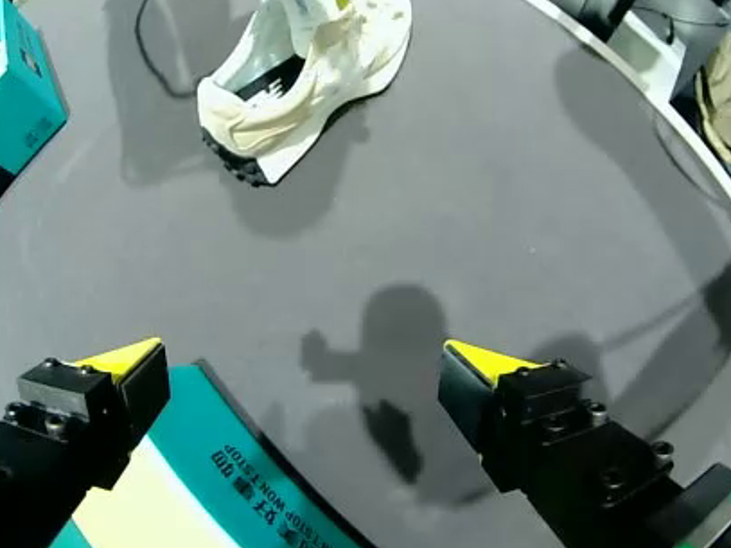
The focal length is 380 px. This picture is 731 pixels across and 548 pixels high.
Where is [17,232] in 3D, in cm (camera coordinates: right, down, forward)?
(-47.2, -3.3, 35.6)

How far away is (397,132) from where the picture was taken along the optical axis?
369mm

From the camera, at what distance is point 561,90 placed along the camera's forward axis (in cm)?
37.7

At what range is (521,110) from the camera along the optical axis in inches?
14.65

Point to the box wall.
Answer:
[299, 545]

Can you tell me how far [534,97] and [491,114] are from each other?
2.61 inches

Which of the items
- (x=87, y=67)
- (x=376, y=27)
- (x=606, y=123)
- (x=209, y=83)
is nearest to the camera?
(x=209, y=83)

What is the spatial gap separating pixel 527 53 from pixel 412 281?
32.4 centimetres

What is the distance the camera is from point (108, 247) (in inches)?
13.84

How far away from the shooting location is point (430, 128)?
1.210 feet

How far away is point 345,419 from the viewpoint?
0.321 m

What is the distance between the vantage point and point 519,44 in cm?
39.1

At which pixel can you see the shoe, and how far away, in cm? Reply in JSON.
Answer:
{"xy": [308, 69], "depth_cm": 28.9}

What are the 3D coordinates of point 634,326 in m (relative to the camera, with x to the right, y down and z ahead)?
(0.286, 0.068, 0.328)

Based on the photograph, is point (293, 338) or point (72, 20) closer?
point (293, 338)

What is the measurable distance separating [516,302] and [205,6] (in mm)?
560

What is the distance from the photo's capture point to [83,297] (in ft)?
1.121

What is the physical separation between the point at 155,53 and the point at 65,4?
40.4 centimetres

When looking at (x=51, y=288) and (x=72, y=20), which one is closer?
(x=51, y=288)
